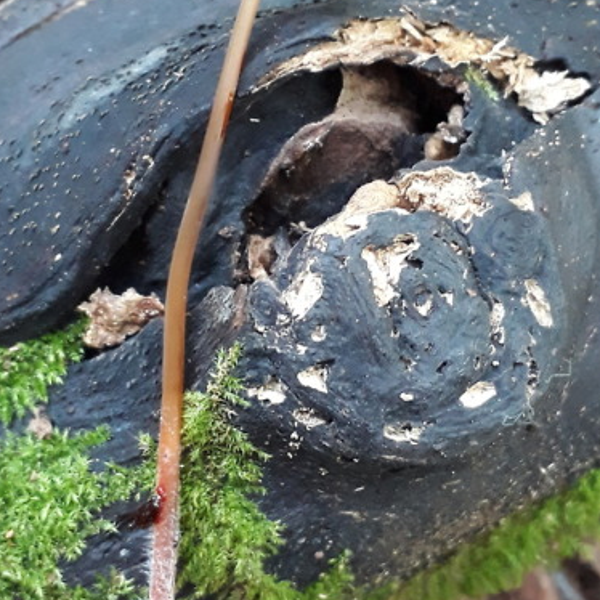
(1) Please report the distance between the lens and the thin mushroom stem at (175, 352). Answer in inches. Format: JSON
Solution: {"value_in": 4}
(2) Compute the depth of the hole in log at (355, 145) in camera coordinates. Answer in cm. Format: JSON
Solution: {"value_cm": 11}
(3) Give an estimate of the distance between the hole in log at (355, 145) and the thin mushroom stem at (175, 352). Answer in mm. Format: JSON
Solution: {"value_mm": 25}
